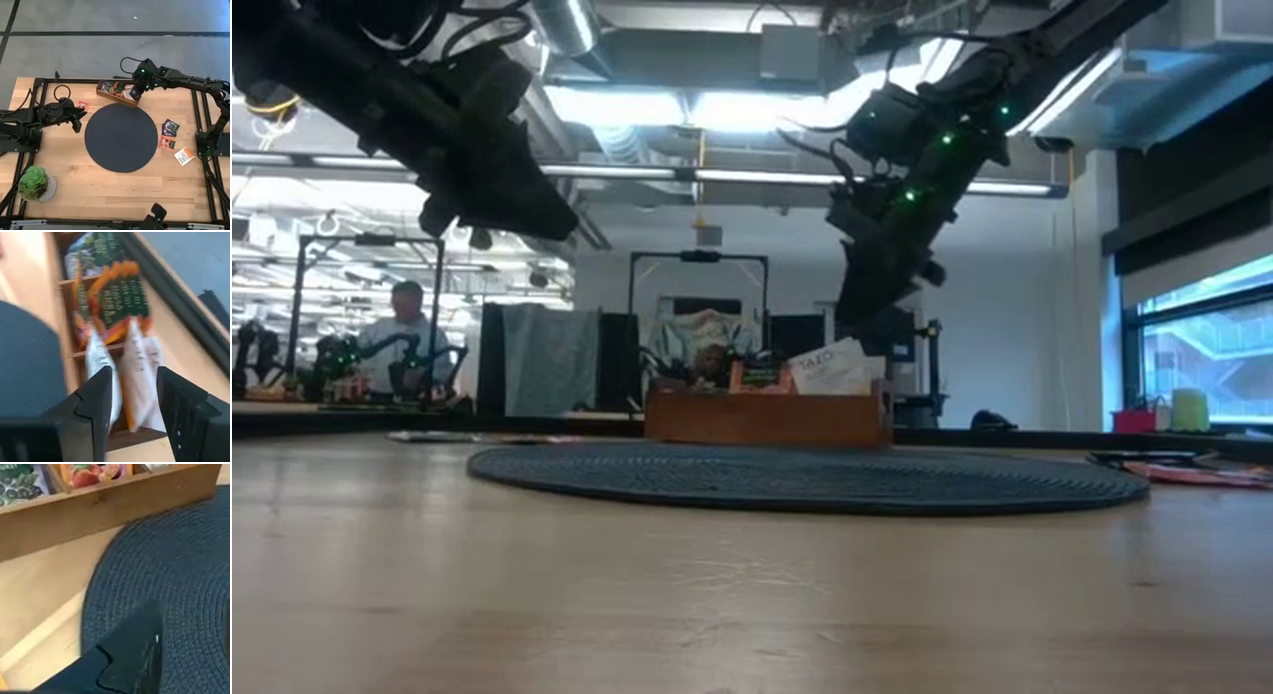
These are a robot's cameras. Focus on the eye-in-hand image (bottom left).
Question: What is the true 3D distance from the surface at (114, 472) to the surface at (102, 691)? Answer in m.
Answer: 0.305 m.

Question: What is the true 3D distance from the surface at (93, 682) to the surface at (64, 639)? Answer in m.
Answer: 0.230 m.

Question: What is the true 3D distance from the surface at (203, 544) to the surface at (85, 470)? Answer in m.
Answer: 0.128 m.

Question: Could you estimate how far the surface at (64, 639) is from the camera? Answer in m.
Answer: 0.288 m.

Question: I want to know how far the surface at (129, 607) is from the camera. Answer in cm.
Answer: 30.7 cm.

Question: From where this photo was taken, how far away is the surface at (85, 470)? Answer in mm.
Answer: 335 mm.

